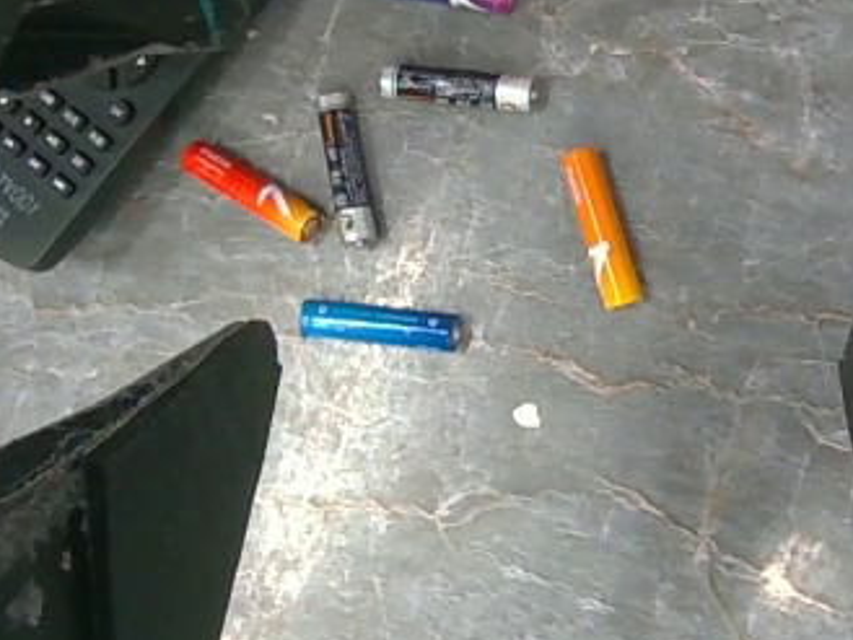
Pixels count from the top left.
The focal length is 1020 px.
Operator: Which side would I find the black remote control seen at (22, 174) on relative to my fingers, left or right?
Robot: It's left for the black remote control seen at (22, 174).
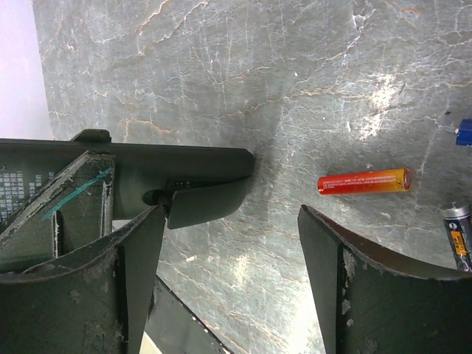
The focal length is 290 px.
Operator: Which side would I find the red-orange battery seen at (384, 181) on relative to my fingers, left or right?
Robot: It's right for the red-orange battery seen at (384, 181).
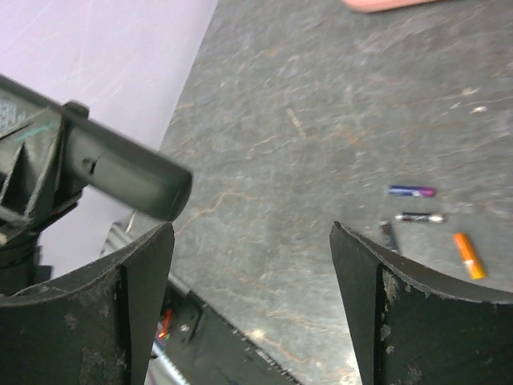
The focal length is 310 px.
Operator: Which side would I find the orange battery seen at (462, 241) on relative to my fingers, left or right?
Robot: It's right for the orange battery seen at (462, 241).
